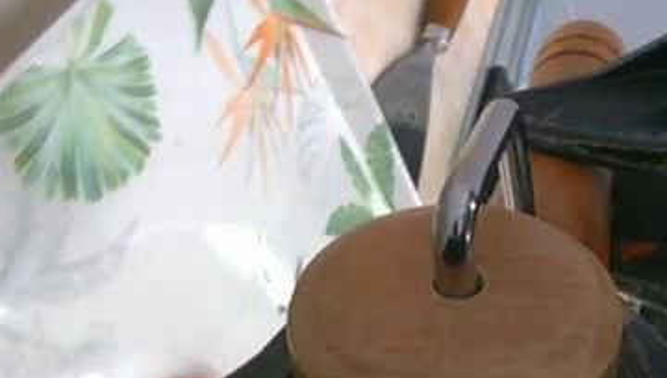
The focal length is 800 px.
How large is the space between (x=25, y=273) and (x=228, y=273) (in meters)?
0.10

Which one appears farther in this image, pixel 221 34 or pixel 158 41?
pixel 221 34

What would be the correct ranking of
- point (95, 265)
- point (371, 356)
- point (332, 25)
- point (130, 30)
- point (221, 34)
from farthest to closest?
point (332, 25)
point (221, 34)
point (130, 30)
point (95, 265)
point (371, 356)

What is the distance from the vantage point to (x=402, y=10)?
51.6 centimetres

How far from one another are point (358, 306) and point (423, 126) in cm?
43.4

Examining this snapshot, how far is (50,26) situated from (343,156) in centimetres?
19.0

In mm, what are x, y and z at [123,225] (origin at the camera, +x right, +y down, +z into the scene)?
(-73, 13, 301)

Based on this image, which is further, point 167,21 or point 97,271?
point 167,21

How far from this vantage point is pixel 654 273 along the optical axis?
0.17 metres

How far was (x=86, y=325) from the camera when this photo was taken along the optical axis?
285mm

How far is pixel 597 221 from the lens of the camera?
168 millimetres

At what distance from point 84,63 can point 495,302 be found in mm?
226

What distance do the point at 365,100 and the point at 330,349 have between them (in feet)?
1.13

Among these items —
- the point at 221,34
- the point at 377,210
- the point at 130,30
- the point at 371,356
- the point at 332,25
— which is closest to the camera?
the point at 371,356

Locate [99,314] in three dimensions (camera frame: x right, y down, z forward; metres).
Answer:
(-0.078, 0.043, 0.289)

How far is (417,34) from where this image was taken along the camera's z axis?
0.53 metres

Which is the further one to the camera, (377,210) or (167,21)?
(377,210)

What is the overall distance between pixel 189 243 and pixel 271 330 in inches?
2.67

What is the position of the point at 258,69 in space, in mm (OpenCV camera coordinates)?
(-32, -54, 376)

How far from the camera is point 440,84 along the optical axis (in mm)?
560

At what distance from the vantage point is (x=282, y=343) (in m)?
0.12

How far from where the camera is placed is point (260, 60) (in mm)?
378

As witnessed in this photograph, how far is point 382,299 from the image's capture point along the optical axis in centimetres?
10.1
